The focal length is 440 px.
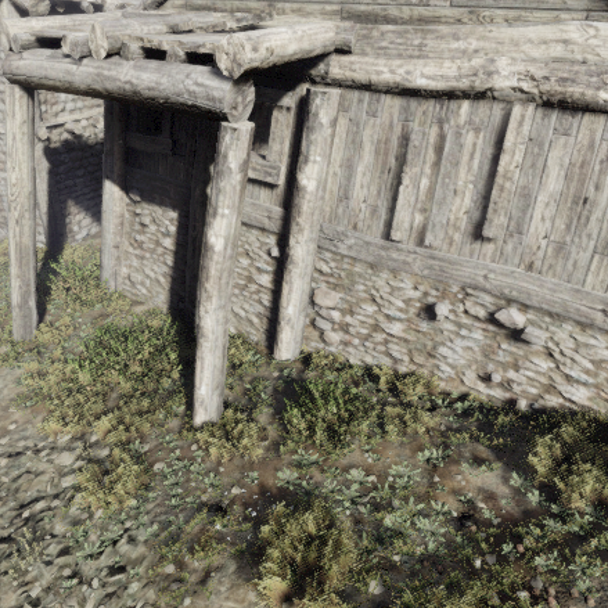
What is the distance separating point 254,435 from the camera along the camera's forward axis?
6168 mm

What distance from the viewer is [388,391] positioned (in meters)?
7.16

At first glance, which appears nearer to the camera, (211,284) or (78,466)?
(211,284)

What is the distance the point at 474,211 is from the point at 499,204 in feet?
1.10

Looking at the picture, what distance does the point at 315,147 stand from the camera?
6.40 m

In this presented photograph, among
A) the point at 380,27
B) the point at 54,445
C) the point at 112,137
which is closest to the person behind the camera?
the point at 380,27

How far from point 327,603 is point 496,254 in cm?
439

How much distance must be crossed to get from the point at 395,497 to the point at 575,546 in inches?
67.9

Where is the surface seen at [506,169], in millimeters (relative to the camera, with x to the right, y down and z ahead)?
(2489, -1680, 5480)

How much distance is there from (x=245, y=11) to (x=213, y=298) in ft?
15.4

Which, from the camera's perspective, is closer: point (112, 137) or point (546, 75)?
point (546, 75)

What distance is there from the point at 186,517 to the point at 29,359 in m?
5.00

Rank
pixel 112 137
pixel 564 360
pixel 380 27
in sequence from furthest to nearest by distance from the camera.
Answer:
pixel 112 137
pixel 564 360
pixel 380 27

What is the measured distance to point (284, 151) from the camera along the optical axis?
22.9 ft

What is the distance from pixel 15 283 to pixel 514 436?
8583 millimetres

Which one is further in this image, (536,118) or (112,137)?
(112,137)

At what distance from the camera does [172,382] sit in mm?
7640

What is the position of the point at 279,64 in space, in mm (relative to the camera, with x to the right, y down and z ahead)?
(-301, -2877, 5009)

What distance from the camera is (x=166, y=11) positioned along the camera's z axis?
7182mm

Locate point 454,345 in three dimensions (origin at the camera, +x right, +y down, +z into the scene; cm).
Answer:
(219, 57, 676)

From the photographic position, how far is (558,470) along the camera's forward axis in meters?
5.20

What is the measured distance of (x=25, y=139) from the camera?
6946 mm

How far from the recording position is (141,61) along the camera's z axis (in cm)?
525
